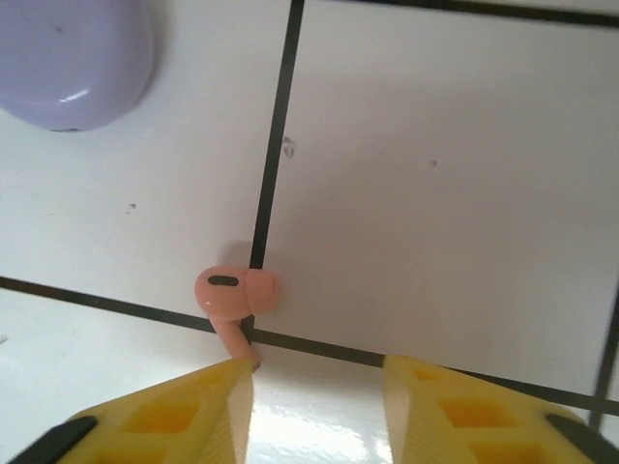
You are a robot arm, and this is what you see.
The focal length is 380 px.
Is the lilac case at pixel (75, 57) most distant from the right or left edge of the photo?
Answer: right
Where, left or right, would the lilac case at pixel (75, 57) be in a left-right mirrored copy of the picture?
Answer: right
